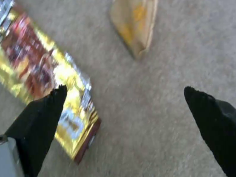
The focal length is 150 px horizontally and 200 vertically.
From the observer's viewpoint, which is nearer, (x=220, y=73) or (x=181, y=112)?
(x=181, y=112)

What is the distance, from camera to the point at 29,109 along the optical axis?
8.5 centimetres

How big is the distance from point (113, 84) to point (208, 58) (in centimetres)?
18.9

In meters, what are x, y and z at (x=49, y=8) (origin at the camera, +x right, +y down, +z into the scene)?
(-0.101, -0.090, 0.213)

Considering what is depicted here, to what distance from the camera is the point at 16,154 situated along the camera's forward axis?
2.57 inches

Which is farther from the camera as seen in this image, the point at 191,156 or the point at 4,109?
the point at 191,156

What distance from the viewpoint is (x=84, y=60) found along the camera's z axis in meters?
0.208

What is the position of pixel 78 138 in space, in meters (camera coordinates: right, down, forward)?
(-0.046, 0.044, 0.166)

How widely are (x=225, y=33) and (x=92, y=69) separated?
10.93 inches

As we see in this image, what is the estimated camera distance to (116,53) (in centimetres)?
22.4

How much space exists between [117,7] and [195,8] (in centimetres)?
17.7

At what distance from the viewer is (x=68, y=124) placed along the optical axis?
0.549ft

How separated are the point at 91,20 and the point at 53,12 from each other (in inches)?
2.21

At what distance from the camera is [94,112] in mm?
183

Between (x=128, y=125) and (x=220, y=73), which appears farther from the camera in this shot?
(x=220, y=73)

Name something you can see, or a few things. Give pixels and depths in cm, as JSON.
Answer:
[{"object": "wrapper", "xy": [28, 54], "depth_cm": 17.9}, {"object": "paper bag", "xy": [135, 16], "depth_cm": 19.3}]

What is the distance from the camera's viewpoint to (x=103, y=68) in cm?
21.3

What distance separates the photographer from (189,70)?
0.831 ft
